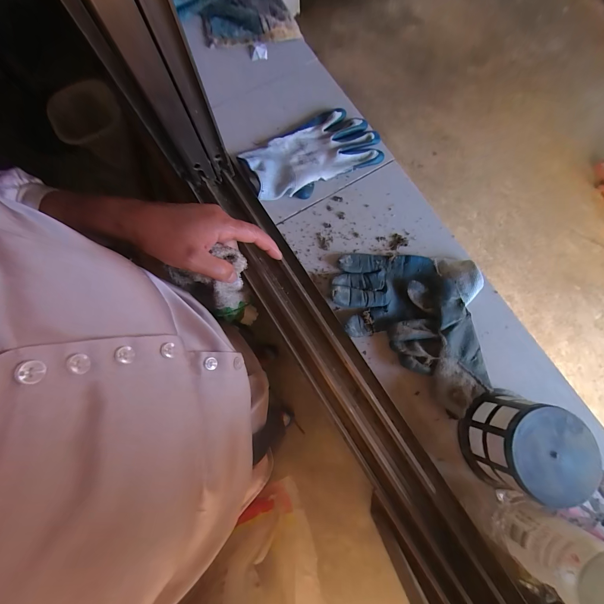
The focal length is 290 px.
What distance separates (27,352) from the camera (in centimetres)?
13.7

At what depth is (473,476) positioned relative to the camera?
33.5 cm

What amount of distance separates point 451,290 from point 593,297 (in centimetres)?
171.4

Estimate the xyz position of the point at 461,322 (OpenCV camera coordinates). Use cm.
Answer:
(20.0, 2.5, 35.7)

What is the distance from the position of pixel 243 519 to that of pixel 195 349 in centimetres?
73.8

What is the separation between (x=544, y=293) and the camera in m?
1.44

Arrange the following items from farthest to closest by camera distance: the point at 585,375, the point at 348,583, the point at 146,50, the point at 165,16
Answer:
the point at 585,375 > the point at 348,583 > the point at 146,50 > the point at 165,16

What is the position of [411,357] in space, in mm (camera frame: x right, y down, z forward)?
(131, 66, 342)

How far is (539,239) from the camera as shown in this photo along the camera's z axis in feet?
4.92

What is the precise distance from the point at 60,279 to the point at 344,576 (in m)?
1.45

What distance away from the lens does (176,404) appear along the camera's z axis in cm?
19.7

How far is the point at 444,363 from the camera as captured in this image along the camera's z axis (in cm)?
34.1

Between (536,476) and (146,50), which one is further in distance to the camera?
(536,476)

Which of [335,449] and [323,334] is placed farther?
[335,449]

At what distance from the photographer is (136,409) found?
175 millimetres

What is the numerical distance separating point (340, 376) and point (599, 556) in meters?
0.24

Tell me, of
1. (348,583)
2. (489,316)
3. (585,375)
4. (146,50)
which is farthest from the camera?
(585,375)

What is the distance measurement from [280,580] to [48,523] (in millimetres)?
886

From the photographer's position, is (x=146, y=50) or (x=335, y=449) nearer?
(x=146, y=50)

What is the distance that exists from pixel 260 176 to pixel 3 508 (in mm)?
367

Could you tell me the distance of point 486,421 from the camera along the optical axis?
31.9 centimetres

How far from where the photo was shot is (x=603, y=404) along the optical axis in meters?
1.35

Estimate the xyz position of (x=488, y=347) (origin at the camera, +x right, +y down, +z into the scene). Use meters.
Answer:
(0.248, 0.061, 0.381)
